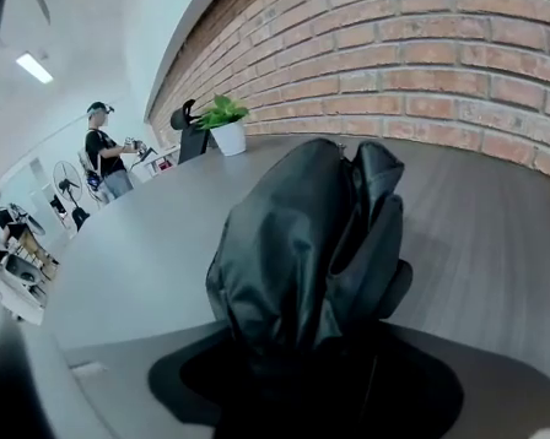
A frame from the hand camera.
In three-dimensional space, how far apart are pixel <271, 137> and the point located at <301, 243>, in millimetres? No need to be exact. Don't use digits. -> Six hundred seventy-seven millimetres
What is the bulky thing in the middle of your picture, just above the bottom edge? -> It is a bunched-up, folded piece of shiny black fabric.
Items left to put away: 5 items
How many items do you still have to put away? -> I still have 5 items to put away.
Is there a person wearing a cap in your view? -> Yes, a person in a cap is standing in the background.
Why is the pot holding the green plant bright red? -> It isn't red; the pot is white.
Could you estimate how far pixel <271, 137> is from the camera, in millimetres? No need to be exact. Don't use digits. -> Six hundred seventy-five millimetres
